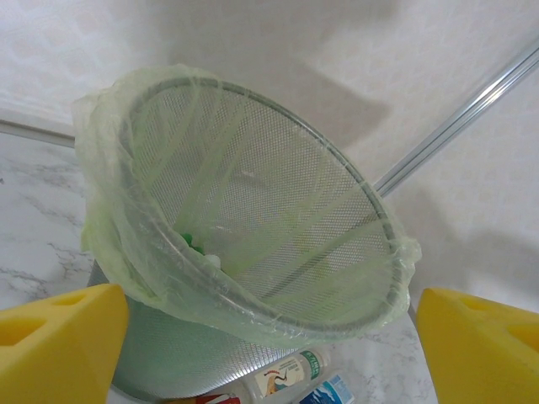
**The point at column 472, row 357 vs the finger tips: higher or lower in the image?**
Lower.

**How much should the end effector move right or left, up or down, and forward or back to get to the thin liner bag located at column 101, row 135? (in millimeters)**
Left 100 millimeters / up 12 millimeters / forward 114 millimeters.

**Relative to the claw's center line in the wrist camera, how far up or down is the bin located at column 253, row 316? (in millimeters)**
Down 70 millimeters.

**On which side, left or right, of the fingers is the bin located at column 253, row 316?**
Left.

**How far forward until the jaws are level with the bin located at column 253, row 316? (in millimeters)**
56 millimeters.

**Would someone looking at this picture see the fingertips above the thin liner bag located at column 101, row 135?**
No.

